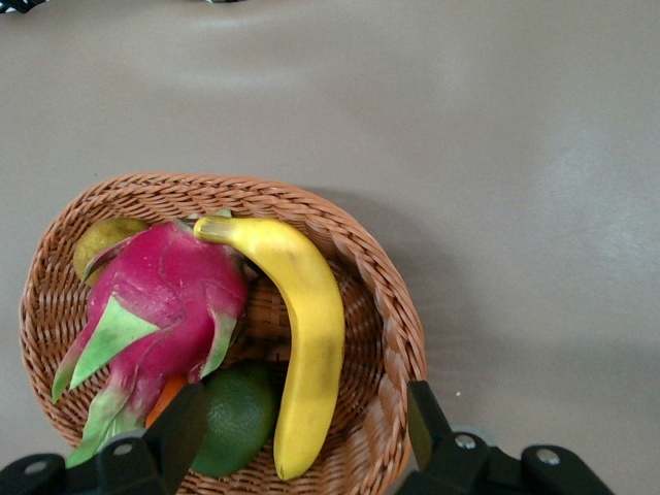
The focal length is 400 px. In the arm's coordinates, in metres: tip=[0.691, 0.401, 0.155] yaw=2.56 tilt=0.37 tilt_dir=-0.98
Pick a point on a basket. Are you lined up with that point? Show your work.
Basket: at (396, 340)
Going straight down, the gripper lands at: (381, 333)
Gap right in the picture ≈ 0.022 m
Gap up in the picture ≈ 0.006 m
Picture right, in the arm's axes = (cos(yaw), sin(yaw)) = (cos(2.56), sin(2.56)) = (-0.836, 0.549)
Picture up, in the arm's axes = (-sin(yaw), cos(yaw)) = (-0.549, -0.836)
Move = gap right * picture right + gap up * picture up = 0.022 * (-0.836, 0.549) + 0.006 * (-0.549, -0.836) = (-0.022, 0.007) m
New position = tip + move = (0.691, 0.401) + (-0.022, 0.007) = (0.669, 0.408) m
Distance to move = sqrt((-0.022)^2 + 0.007^2) = 0.023 m
Lined up (within 0.02 m)? 0.023 >= 0.02, so no
